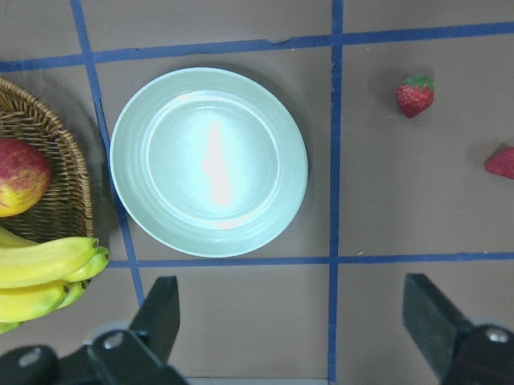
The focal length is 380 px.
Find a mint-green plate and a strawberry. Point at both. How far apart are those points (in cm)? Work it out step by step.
Mint-green plate: at (210, 158), depth ~ 38.4 cm
Strawberry: at (414, 94), depth ~ 32.9 cm
Gap across the image ~ 19.4 cm
Depth gap = 38.4 - 32.9 = 5.5 cm
Straight-line distance = sqrt(gap across the image**2 + depth gap**2) = sqrt(19.4**2 + 5.5**2) = 20.2 cm
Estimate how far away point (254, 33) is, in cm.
34.3
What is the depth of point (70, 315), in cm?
48.8
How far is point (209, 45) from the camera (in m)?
0.349
